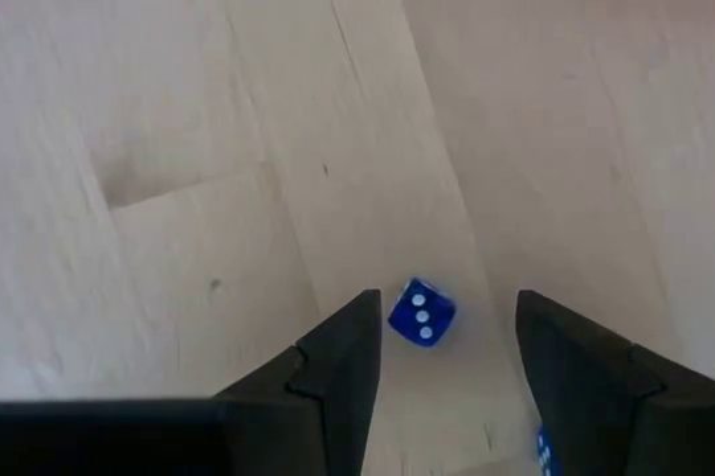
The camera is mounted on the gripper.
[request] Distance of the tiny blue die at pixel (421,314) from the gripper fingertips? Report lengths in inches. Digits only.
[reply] 0.3
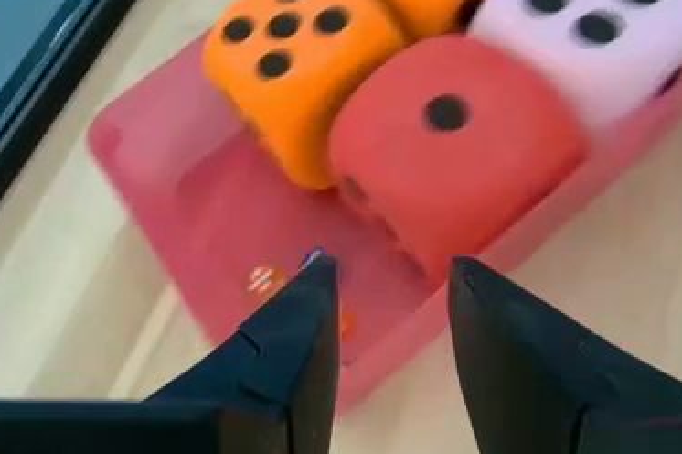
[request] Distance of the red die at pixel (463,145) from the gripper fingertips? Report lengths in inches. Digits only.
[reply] 5.1
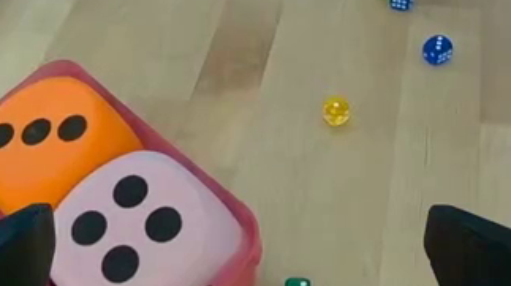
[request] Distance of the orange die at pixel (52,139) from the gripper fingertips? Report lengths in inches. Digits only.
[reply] 7.7
